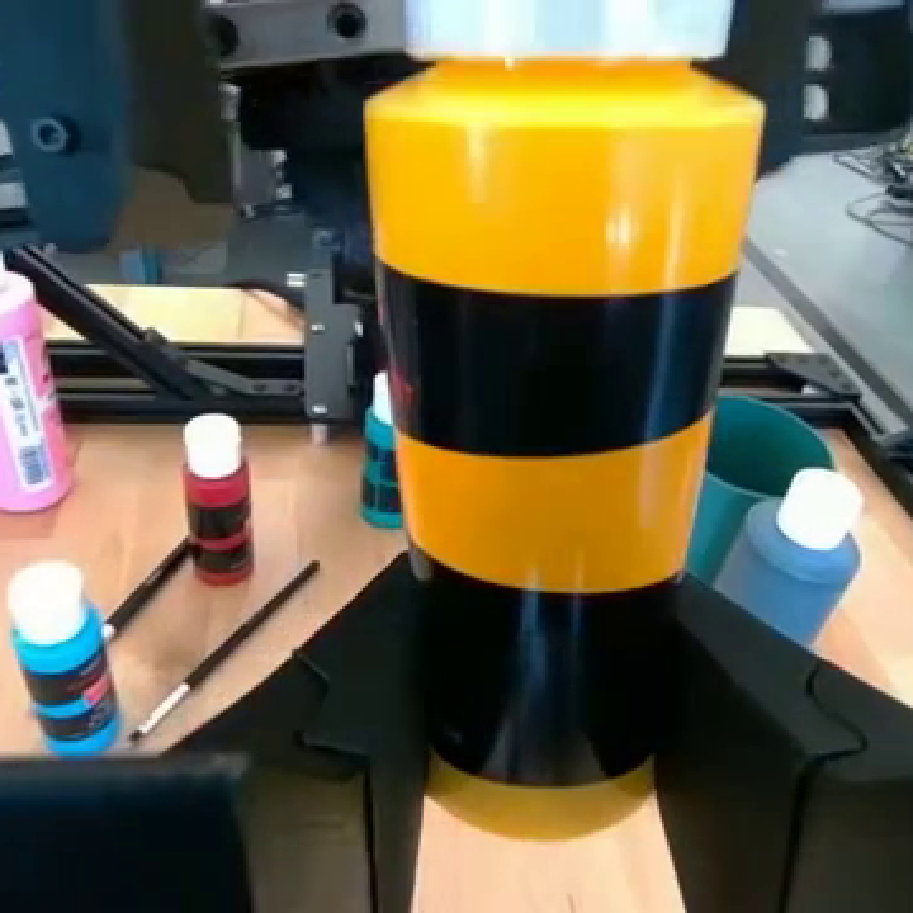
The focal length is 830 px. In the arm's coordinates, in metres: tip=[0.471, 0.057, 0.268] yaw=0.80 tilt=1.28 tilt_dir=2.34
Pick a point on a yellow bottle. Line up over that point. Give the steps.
Yellow bottle: at (561, 150)
Spot straight below the gripper: (540, 588)
Error right in the image ~ -0.009 m (measured parallel to the ground, though from here the point appears right of the landing spot)
Error up in the image ~ -0.013 m (measured parallel to the ground, though from here the point appears above the landing spot)
Image right, in the arm's axes = (cos(yaw), sin(yaw)) = (cos(0.80), sin(0.80)) = (0.697, 0.717)
Image up, in the arm's axes = (-sin(yaw), cos(yaw)) = (-0.717, 0.697)
Move = error right * image right + error up * image up = -0.009 * (0.697, 0.717) + (-0.013) * (-0.717, 0.697) = (0.003, -0.016) m
Goal = tip + move = (0.471, 0.057) + (0.003, -0.016) = (0.474, 0.041) m
Length of the move = sqrt(0.003**2 + (-0.016)**2) = 0.016 m
Lined up already (within 0.02 m)? 0.016 < 0.02, so yes
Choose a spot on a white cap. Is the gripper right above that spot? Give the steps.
White cap: at (822, 503)
Spot straight below the gripper: (540, 588)
Error right in the image ~ 0.148 m
Error up in the image ~ 0.175 m
Image right, in the arm's axes = (cos(yaw), sin(yaw)) = (cos(0.80), sin(0.80)) = (0.697, 0.717)
Image up, in the arm's axes = (-sin(yaw), cos(yaw)) = (-0.717, 0.697)
Move = error right * image right + error up * image up = 0.148 * (0.697, 0.717) + 0.175 * (-0.717, 0.697) = (-0.022, 0.228) m
Goal = tip + move = (0.471, 0.057) + (-0.022, 0.228) = (0.449, 0.285) m
Length of the move = sqrt((-0.022)**2 + 0.228**2) = 0.229 m
Lined up (within 0.02 m)? 0.229 >= 0.02, so no
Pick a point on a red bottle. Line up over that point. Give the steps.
Red bottle: at (214, 440)
Spot straight below the gripper: (540, 588)
Error right in the image ~ -0.118 m
Error up in the image ~ 0.253 m
Image right, in the arm's axes = (cos(yaw), sin(yaw)) = (cos(0.80), sin(0.80)) = (0.697, 0.717)
Image up, in the arm's axes = (-sin(yaw), cos(yaw)) = (-0.717, 0.697)
Move = error right * image right + error up * image up = -0.118 * (0.697, 0.717) + 0.253 * (-0.717, 0.697) = (-0.264, 0.092) m
Goal = tip + move = (0.471, 0.057) + (-0.264, 0.092) = (0.207, 0.149) m
Length of the move = sqrt((-0.264)**2 + 0.092**2) = 0.280 m
Lined up already (within 0.02 m)? 0.280 >= 0.02, so no
